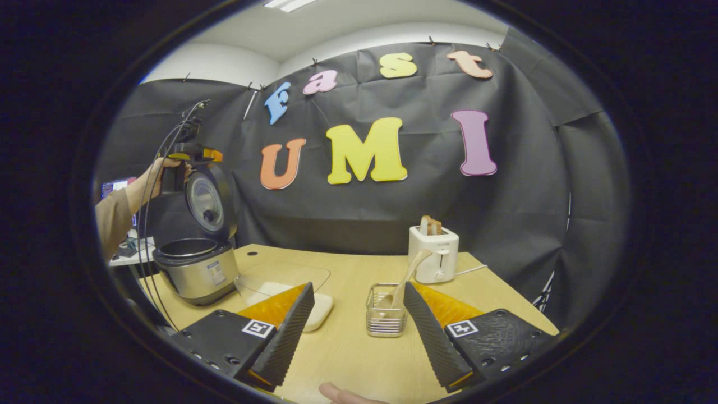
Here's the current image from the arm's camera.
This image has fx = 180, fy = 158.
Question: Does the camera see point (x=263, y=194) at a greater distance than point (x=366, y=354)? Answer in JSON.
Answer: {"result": true}

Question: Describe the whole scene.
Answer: A gripper with two black and orange jaws faces a light wooden table holding a rice cooker with its lid open, a white toaster with bread in it, and a small wire basket with a utensil in it. Behind the table, a black cloth backdrop has large colourful letters on it. At the left, a person's hand is holding a device near the rice cooker.

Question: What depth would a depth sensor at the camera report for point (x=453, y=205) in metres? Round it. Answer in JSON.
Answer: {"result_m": 0.64}

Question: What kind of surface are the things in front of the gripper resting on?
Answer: They are resting on a light wood-coloured tabletop.

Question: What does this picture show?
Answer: It shows a wide-angle view from a gripper of a table with a rice cooker, a toaster and a wire basket in front of a black backdrop with colourful letters.

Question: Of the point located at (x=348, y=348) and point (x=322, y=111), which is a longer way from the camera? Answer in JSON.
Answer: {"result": "point (x=322, y=111)"}

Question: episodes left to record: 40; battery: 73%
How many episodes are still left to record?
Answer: There are 40 episodes left to record.

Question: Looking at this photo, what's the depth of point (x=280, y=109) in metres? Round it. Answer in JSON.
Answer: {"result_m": 0.93}

